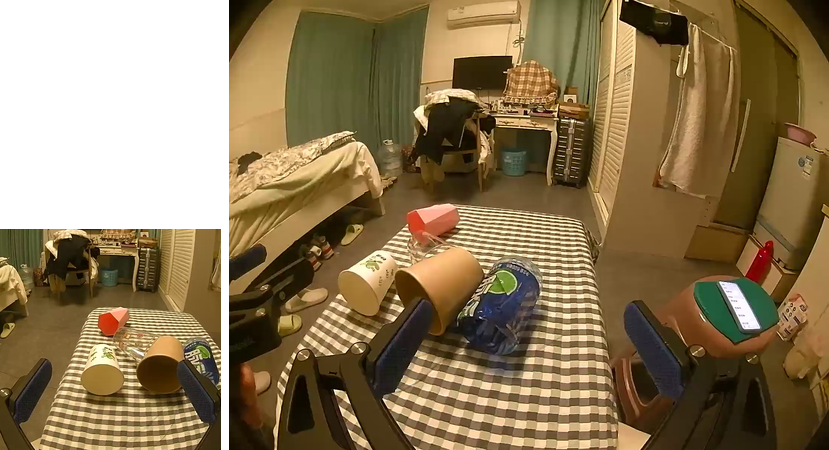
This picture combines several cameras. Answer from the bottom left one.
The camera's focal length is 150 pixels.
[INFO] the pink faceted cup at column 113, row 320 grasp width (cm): 5
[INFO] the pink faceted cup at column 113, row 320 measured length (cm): 10
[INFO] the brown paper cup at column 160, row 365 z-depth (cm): 29
